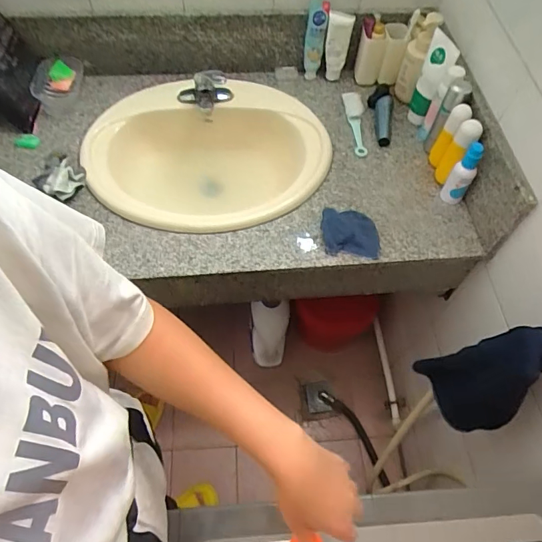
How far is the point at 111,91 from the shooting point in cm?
108.8

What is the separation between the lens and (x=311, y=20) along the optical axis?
3.537 feet

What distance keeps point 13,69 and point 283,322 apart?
3.318 feet

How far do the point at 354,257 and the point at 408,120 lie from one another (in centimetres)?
45.0

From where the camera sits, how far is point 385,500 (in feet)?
1.990

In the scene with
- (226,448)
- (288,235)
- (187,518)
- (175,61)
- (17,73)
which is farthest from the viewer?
(226,448)

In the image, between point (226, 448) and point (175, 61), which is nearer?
point (175, 61)

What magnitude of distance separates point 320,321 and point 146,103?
2.782 feet

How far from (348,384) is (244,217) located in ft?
3.018

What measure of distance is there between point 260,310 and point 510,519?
3.032 feet

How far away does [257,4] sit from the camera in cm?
105.0

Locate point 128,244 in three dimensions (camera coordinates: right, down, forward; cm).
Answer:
(-27.7, -5.1, 85.2)

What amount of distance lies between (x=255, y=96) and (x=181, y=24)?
24.0 centimetres

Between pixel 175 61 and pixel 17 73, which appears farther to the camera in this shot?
pixel 175 61

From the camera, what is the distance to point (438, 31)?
36.08 inches

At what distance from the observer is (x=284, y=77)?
1.170 metres

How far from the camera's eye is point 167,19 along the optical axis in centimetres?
103.8

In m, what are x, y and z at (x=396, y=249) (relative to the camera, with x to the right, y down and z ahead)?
(0.249, -0.042, 0.872)

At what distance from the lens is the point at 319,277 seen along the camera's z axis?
34.65 inches

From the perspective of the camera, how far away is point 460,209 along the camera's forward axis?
0.926 meters

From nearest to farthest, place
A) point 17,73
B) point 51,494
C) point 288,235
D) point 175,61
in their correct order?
point 51,494 → point 288,235 → point 17,73 → point 175,61

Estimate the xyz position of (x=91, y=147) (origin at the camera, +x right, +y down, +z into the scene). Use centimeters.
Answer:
(-37.6, -25.8, 92.0)

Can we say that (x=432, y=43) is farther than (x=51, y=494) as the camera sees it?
Yes
